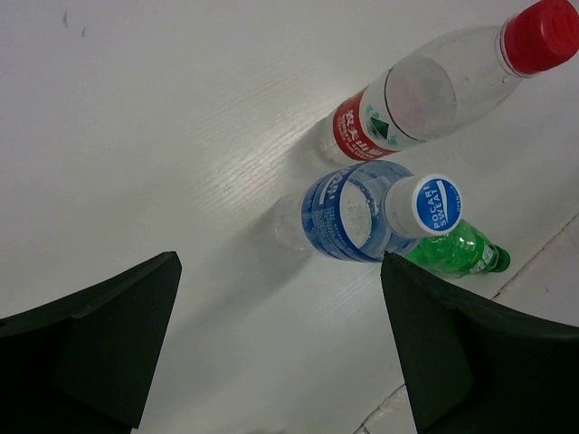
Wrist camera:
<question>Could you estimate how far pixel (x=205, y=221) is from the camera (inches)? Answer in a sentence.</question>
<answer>From where the picture was taken, pixel (x=205, y=221) is about 13.1 inches away.</answer>
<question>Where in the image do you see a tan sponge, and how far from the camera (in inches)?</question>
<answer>The camera can't see the tan sponge from here.</answer>
